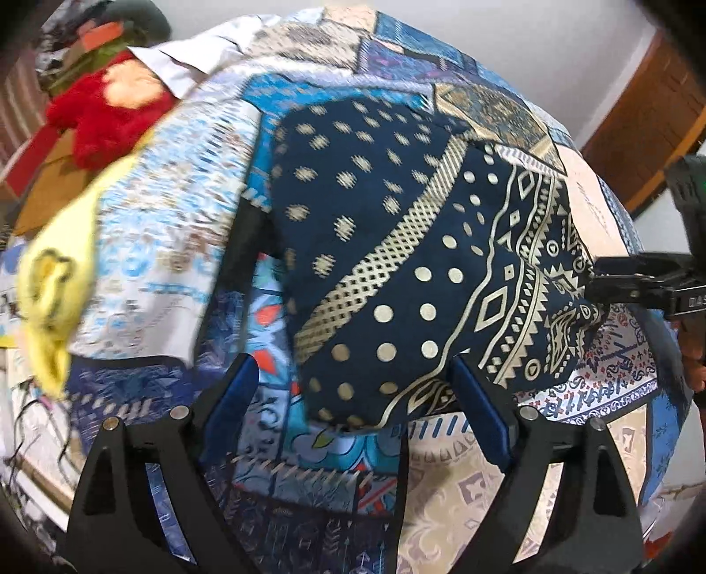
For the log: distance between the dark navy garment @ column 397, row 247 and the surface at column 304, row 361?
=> 7cm
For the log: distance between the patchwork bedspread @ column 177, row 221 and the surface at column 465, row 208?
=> 18cm
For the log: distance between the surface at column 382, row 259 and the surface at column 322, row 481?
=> 14cm
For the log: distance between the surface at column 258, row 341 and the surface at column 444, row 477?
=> 15cm
